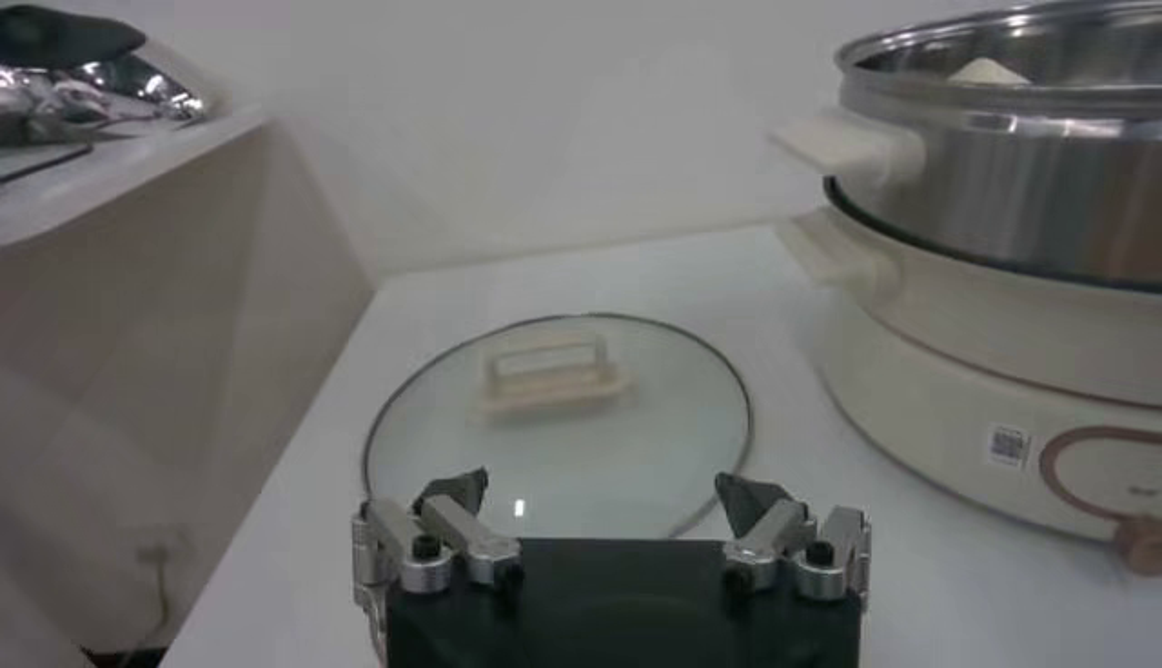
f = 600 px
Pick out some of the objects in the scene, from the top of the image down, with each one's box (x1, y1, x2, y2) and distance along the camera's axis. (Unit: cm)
stainless steel steamer pot: [779, 2, 1162, 292]; 22.7 cm
white electric cooker: [775, 2, 1162, 575]; 25.1 cm
glass pot lid: [363, 314, 753, 539]; 42.9 cm

